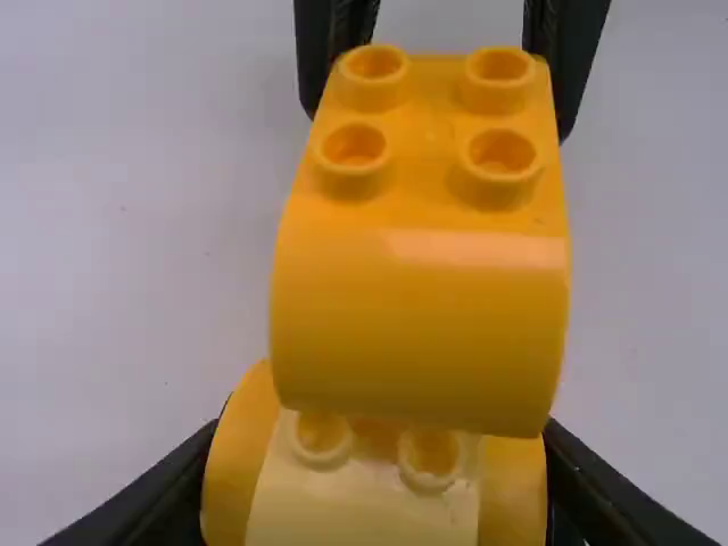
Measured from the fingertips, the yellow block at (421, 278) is 5.8 cm away.
